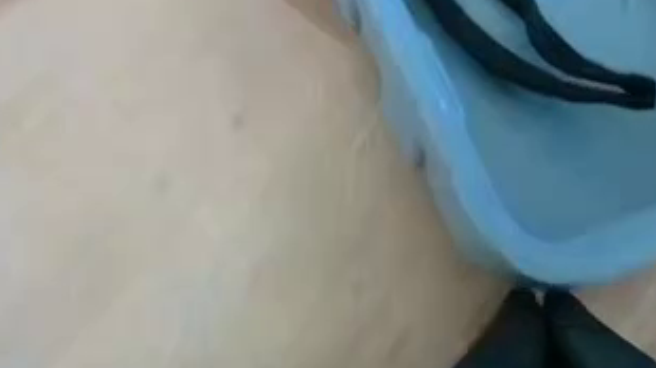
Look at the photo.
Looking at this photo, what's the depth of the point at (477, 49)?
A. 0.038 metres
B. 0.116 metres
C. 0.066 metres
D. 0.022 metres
B. 0.116 metres
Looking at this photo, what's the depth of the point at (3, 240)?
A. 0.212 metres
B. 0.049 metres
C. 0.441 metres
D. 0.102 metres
D. 0.102 metres
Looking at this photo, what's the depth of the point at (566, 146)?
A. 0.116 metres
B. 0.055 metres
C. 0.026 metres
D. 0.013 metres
A. 0.116 metres
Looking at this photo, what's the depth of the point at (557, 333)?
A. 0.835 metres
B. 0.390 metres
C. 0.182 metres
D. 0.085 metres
D. 0.085 metres
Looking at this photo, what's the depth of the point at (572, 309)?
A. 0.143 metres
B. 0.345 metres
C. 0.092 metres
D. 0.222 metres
C. 0.092 metres
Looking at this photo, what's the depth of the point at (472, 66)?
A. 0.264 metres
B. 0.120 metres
B. 0.120 metres
